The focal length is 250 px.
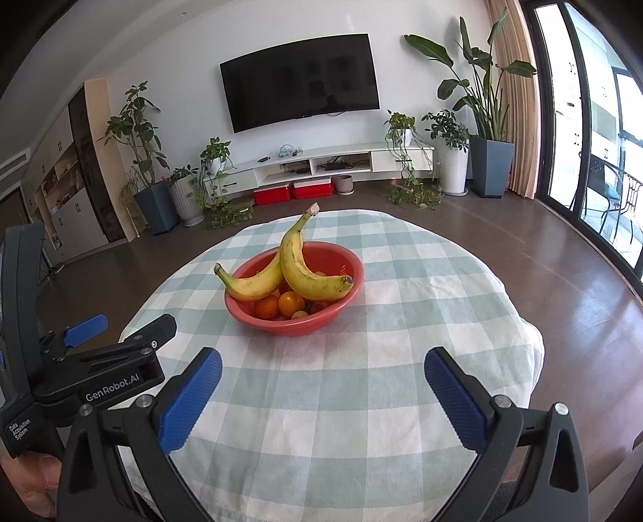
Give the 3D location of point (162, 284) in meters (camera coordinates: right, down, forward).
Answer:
(-0.376, 0.015, 0.492)

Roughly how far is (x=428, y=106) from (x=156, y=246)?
2.90m

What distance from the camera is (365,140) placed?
199.4cm

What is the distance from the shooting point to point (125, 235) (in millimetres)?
2285

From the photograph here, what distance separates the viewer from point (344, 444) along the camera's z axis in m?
0.20

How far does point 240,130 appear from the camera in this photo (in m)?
1.90

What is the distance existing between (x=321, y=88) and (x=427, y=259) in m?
2.04

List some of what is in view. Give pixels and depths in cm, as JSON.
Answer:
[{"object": "green-and-white checked cloth", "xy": [402, 313], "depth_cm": 32.8}, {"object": "red bowl", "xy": [249, 317], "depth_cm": 28.1}]

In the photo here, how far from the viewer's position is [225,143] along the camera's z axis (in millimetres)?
1906

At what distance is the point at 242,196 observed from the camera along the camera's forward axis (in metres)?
2.22

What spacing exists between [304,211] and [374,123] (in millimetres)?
1064

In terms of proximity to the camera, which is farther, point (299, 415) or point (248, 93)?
point (248, 93)

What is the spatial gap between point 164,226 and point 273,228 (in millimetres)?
2201

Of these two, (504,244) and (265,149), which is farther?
(265,149)

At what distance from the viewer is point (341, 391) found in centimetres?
25.2

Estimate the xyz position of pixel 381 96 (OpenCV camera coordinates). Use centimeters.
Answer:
(51.2, -159.9, 168.0)

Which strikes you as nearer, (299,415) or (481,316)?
(299,415)

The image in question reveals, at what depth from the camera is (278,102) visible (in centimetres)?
174.8
